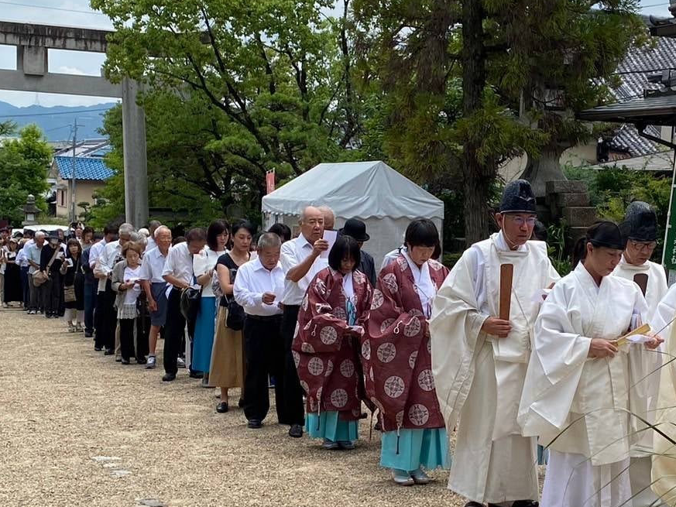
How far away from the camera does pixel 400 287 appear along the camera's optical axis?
7.61m

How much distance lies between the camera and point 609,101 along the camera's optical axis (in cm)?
1612

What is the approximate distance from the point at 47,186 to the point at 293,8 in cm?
3788

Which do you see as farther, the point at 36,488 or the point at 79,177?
the point at 79,177

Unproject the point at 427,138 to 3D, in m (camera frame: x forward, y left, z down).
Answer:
(14.97, -1.18, -1.50)

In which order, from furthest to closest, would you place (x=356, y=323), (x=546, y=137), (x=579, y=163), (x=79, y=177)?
(x=79, y=177), (x=579, y=163), (x=546, y=137), (x=356, y=323)

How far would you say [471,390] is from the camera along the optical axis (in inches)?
261

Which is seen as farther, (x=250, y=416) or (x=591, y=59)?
(x=591, y=59)

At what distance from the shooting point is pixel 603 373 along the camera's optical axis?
232 inches

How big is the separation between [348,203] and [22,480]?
8692 millimetres

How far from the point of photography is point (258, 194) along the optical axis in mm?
26369

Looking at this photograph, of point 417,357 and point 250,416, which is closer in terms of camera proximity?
point 417,357

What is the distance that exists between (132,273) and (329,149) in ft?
26.3

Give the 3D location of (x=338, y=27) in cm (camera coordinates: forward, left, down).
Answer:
(2204, -1, -430)

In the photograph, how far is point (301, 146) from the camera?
891 inches

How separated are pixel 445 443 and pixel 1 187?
165 feet

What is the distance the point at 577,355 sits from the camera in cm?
577

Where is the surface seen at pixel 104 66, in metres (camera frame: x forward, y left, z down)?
(24.60, 4.90, -3.92)

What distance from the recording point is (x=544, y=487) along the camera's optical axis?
585 centimetres

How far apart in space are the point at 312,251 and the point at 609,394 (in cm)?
411

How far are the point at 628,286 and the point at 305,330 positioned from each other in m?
3.20

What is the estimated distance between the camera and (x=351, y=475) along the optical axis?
309 inches

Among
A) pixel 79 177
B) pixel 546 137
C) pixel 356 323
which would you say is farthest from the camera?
pixel 79 177
